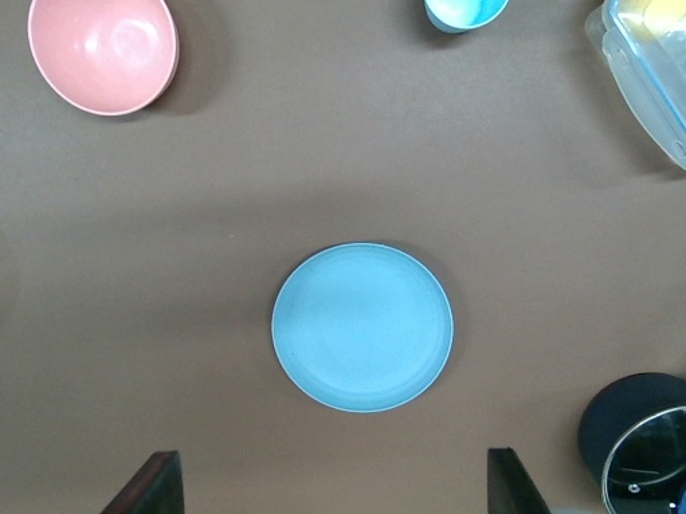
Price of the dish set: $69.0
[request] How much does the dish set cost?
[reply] $69.0
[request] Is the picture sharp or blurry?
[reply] Fairly sharp
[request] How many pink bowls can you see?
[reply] There is one pink bowl.
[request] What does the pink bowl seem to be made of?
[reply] It looks like it's made of smooth plastic.
[request] What is the distance between the camera and the blue plate at pixel (363,328)? Reply in plain English.
[reply] The depth of the blue plate at pixel (363,328) is 591 millimeters.
